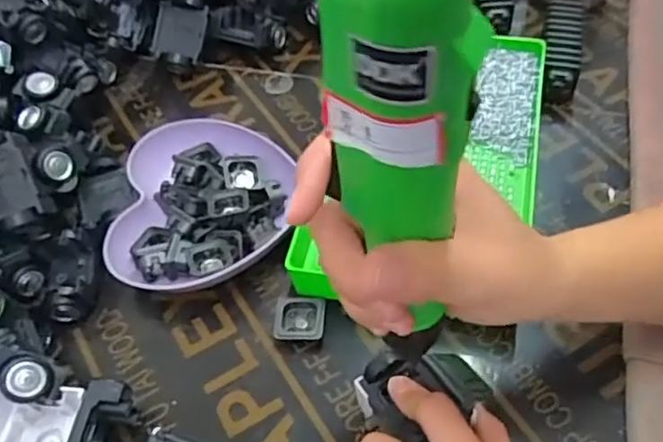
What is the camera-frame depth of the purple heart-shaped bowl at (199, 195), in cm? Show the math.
Edge pixels: (106, 231), (288, 230)
Actual size across the view ~ 12.5 cm
Size in pixels = sqrt((288 - 106)**2 + (231 - 230)**2) = 182 px
Focal length ~ 620 px
Distance from the camera = focal length * actual size / size in pixels = 620 * 12.5 / 182 = 42.6 cm
